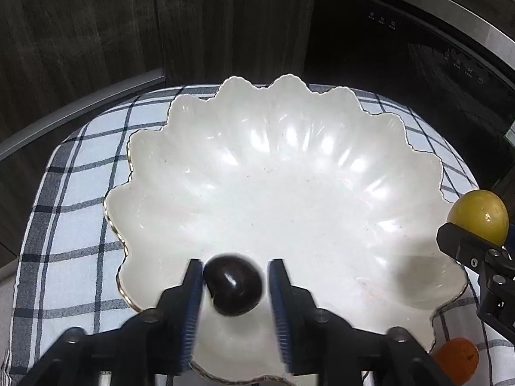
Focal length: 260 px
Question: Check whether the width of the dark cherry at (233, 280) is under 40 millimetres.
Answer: yes

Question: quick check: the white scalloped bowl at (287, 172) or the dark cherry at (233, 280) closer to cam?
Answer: dark cherry

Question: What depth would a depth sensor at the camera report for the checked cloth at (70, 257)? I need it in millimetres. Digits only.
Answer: 201

